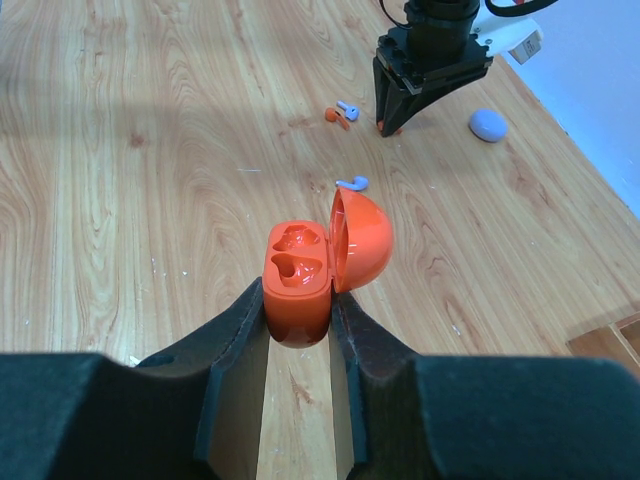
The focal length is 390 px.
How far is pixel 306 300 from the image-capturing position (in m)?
0.108

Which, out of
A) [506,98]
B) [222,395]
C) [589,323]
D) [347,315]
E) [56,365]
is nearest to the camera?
[56,365]

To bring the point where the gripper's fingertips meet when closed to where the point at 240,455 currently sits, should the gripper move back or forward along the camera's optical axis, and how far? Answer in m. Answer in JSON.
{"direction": "back", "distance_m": 0.064}

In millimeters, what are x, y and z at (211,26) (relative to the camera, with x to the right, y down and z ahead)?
(-133, -265, 485)

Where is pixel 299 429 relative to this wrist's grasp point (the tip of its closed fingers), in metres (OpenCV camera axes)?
(-0.005, 0.109, 0.110)

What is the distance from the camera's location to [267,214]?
34.9 centimetres

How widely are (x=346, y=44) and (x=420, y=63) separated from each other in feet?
0.732

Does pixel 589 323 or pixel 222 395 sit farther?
pixel 589 323

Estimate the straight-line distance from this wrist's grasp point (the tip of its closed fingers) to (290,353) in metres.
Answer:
0.152

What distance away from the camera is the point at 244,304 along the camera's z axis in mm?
116

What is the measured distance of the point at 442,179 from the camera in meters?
0.441

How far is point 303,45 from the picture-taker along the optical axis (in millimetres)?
517

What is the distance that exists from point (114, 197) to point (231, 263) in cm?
11.1

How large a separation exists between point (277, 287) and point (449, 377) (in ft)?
0.267

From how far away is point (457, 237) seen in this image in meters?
0.397

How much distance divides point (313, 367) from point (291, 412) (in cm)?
3.5

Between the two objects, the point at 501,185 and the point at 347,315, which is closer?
the point at 347,315

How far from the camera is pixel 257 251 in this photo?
325 millimetres

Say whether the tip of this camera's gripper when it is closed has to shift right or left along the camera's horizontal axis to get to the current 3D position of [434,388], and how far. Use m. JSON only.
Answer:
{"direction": "right", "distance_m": 0.016}

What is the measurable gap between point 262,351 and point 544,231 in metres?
0.427

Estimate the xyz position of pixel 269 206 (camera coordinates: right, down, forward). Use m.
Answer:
(-0.043, -0.028, 0.355)

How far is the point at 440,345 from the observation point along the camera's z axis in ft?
1.059

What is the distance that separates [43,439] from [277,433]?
250 mm

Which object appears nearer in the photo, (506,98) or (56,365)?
(56,365)

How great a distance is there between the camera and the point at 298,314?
11.0 cm

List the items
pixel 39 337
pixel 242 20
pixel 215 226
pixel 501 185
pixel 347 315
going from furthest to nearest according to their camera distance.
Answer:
pixel 242 20, pixel 501 185, pixel 215 226, pixel 39 337, pixel 347 315

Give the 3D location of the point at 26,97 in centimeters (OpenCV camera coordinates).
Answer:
(-26.3, -12.6, 34.8)
